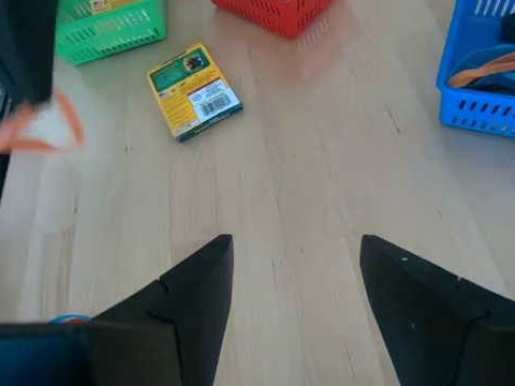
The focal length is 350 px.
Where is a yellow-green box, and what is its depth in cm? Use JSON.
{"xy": [193, 91], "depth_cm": 35.1}
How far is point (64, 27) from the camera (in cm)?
36.5
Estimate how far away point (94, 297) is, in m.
0.286
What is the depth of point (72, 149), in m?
0.364
